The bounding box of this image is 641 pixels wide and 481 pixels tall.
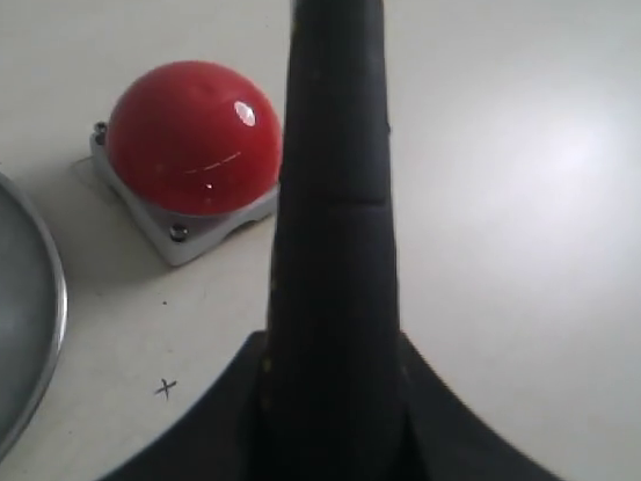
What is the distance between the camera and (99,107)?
1.124 feet

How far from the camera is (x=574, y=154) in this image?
1.479 feet

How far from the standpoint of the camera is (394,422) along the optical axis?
80mm

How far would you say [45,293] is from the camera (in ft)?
0.878

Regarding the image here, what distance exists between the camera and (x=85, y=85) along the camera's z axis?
347 millimetres

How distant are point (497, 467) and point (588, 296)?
35.3 cm

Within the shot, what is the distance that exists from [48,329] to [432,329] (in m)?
0.203

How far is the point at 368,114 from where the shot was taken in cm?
9.4

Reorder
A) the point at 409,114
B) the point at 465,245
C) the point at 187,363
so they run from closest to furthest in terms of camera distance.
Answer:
1. the point at 187,363
2. the point at 465,245
3. the point at 409,114

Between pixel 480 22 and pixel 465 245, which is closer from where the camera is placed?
pixel 465 245

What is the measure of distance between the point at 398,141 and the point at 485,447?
0.345 meters

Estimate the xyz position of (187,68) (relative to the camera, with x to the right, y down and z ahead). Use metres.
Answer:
(-0.066, -0.085, 0.282)

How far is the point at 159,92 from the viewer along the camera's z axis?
0.274 m

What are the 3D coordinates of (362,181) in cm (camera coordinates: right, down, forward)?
(0.7, -0.9, 8.9)

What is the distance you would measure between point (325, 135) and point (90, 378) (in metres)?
0.224

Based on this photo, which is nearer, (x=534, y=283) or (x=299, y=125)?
(x=299, y=125)

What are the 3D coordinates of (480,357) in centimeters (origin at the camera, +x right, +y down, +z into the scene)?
(9.4, 6.8, 33.7)

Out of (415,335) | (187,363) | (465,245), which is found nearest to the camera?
(187,363)

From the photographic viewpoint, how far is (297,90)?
0.098 meters

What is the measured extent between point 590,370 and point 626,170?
0.621ft

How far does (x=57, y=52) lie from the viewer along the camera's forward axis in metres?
0.353

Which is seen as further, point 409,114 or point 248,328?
point 409,114

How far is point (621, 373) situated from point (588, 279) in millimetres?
64
